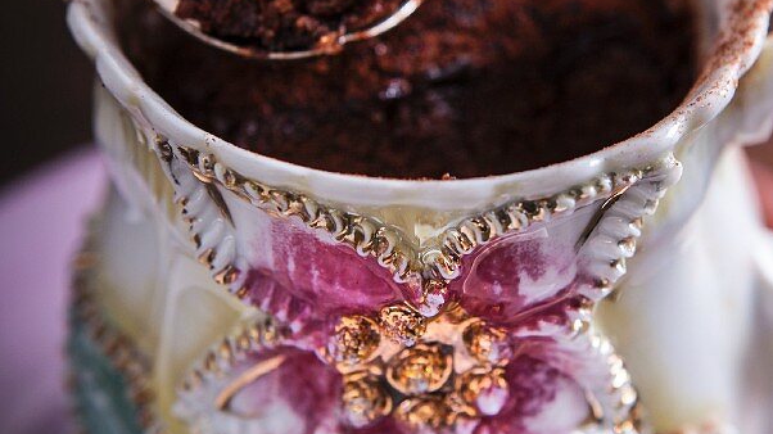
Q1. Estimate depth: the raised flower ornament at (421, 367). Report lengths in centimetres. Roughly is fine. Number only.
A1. 23

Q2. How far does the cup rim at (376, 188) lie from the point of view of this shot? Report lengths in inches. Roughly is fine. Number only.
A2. 9

